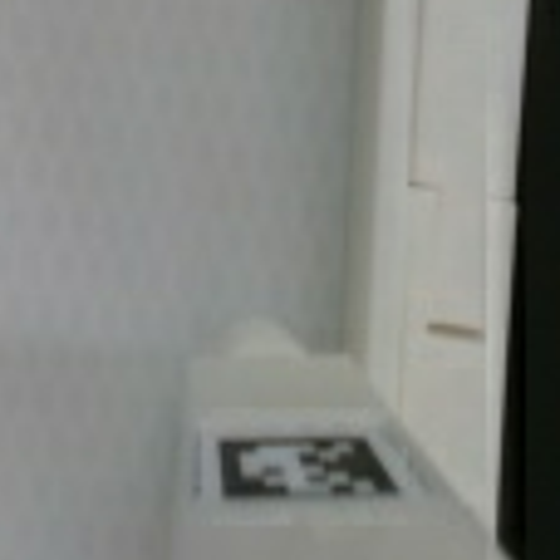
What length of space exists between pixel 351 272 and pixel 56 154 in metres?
0.067

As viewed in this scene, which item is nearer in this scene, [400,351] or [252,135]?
[400,351]

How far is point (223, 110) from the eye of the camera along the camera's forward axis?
0.174m

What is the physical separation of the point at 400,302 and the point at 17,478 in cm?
8.7

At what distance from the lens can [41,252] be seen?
17.0 cm

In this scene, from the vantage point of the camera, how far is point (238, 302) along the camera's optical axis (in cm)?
17.6

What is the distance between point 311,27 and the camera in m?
0.176

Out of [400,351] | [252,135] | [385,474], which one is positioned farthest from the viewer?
[252,135]

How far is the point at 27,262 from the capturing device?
0.170 m

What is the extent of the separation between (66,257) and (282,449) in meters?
0.087

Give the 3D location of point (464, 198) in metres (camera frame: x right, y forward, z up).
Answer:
(0.036, 0.154, 0.009)

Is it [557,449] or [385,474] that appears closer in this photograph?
[385,474]

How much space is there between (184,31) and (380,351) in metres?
0.060

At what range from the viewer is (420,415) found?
0.510ft

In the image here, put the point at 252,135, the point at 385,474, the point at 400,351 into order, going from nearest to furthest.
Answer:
the point at 385,474
the point at 400,351
the point at 252,135

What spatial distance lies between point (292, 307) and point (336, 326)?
0.011 metres

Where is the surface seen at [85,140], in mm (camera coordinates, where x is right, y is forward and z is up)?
(-43, 171, 17)

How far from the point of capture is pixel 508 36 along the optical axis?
15.4 centimetres

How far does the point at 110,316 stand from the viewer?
173 millimetres

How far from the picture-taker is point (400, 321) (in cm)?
15.5

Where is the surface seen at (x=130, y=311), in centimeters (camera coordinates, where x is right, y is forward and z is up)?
(-3.4, 17.4, -0.4)

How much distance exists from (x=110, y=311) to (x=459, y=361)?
7.6 centimetres

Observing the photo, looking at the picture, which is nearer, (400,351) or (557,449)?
(400,351)
